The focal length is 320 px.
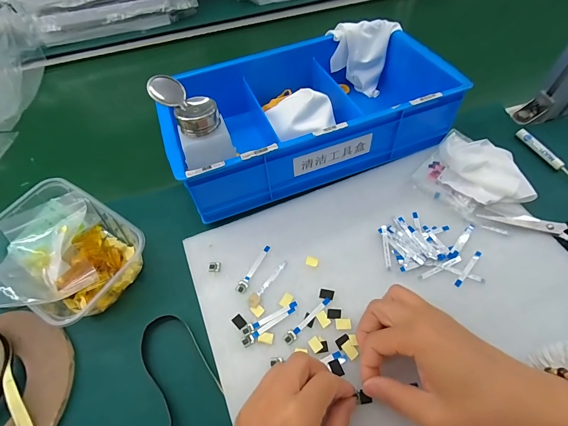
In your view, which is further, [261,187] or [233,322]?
[261,187]

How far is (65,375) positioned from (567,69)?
2.215 ft

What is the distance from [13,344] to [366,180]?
1.378 feet

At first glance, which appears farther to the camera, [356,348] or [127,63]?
[127,63]

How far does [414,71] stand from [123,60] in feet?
1.928

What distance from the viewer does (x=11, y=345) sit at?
0.314 m

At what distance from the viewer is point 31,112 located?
0.667m

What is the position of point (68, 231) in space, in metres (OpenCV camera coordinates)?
(-0.229, 0.019, 0.337)

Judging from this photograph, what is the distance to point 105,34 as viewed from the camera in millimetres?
622

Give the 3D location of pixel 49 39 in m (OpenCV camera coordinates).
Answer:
(-0.450, -0.334, 0.609)

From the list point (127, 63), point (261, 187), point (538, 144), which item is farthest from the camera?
point (127, 63)

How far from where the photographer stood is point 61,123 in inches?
27.44

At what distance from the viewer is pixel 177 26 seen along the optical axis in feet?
2.226

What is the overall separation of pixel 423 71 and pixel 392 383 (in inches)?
14.96

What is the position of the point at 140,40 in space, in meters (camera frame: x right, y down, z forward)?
(-0.299, -0.359, 0.661)

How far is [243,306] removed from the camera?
32.5cm

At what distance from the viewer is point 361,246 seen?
353 mm

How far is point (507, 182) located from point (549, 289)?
0.125 meters

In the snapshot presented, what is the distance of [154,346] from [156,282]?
71 mm

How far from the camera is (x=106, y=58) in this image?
66.9 cm

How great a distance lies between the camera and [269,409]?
221 mm

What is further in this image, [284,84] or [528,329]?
[284,84]

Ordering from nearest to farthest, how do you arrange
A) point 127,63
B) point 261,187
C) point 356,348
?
point 356,348 < point 261,187 < point 127,63
